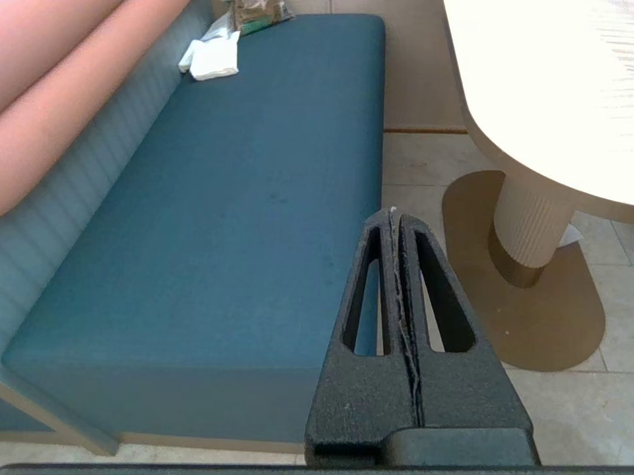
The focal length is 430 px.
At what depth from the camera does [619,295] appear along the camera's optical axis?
111.0 centimetres

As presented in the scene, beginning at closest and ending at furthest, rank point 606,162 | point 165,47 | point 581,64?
point 606,162 < point 581,64 < point 165,47

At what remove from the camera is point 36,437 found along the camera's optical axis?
91.8 cm

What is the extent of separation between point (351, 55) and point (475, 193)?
1.976 ft

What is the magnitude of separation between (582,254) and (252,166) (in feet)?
3.183

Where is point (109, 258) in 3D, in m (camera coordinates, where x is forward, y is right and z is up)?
(0.704, -0.322, -0.033)

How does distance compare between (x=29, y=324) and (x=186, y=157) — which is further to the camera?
(x=186, y=157)

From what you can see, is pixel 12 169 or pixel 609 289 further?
pixel 609 289

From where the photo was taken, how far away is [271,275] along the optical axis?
2.157ft

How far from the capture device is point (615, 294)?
111.2 cm

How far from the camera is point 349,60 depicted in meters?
1.112

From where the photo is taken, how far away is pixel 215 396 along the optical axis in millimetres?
637

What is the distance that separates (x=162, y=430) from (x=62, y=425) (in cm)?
15.7

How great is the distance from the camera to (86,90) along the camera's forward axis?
2.120ft

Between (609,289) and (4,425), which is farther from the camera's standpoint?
(609,289)

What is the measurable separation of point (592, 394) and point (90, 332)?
103.4 cm

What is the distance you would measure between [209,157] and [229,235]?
0.737 feet

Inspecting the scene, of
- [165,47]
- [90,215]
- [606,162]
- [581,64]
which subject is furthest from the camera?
[165,47]

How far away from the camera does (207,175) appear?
830mm

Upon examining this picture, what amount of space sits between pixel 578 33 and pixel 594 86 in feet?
0.447

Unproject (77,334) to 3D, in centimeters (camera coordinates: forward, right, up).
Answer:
(60.6, -32.0, -13.1)

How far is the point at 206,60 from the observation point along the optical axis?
1124 mm

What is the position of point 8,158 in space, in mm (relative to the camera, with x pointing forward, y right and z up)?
(549, -366, 94)
